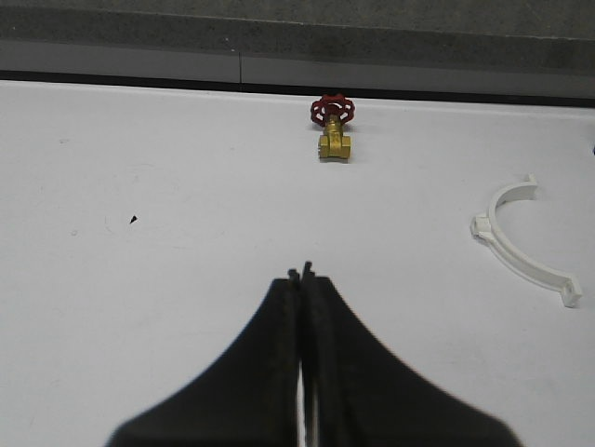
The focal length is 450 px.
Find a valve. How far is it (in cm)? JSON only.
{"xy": [331, 111], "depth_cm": 52.9}
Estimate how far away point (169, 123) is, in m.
0.541
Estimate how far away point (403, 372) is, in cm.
7.4
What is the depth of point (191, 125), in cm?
54.3
